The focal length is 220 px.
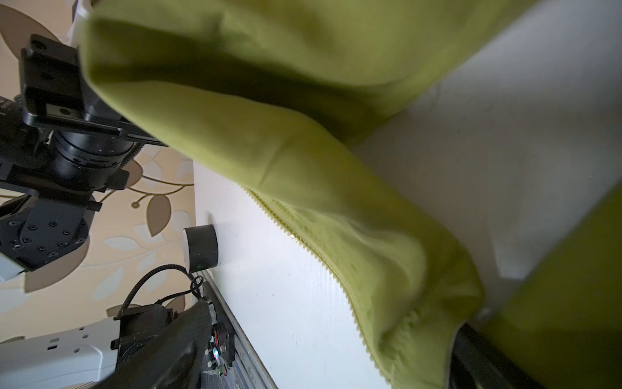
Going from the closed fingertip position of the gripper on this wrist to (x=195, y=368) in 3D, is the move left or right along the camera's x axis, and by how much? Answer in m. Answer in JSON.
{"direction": "left", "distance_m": 0.049}

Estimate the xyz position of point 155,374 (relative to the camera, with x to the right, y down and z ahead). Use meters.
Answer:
(-0.052, 0.055, 0.069)

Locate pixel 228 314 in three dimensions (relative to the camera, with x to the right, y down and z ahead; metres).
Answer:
(-0.159, 0.207, 0.383)

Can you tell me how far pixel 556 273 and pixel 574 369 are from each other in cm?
2.5

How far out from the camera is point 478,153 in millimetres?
87

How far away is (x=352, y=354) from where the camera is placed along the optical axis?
151 mm

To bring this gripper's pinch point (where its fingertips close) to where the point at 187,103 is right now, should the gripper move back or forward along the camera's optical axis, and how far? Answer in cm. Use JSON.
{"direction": "back", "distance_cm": 2.9}

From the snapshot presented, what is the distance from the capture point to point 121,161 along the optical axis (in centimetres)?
24.9

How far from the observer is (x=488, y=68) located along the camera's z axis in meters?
0.081

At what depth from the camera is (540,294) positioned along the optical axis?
0.071m

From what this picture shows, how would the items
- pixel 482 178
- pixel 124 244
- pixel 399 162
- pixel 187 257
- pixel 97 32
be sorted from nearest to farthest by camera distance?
1. pixel 97 32
2. pixel 482 178
3. pixel 399 162
4. pixel 187 257
5. pixel 124 244

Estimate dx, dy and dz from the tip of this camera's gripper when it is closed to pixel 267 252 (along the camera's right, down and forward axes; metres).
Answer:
(-0.057, 0.016, 0.153)

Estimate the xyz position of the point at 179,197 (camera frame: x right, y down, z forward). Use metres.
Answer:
(-0.418, 0.023, 0.652)

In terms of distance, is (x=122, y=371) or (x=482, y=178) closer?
(x=122, y=371)

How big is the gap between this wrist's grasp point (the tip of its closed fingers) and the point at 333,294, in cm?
7.4

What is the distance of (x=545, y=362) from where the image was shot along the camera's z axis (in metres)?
0.066

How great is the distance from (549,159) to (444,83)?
0.046 metres

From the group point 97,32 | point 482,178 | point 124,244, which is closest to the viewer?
point 97,32

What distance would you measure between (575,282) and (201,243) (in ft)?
1.535

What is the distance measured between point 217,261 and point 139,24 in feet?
1.437

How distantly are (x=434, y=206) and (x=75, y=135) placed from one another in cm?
29.4

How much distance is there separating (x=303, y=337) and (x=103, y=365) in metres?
0.331

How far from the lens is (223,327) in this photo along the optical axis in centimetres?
37.9

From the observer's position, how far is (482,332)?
0.082m

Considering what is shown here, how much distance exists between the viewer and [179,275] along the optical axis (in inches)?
26.22

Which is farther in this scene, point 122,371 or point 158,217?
point 158,217

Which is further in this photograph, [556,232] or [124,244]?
[124,244]
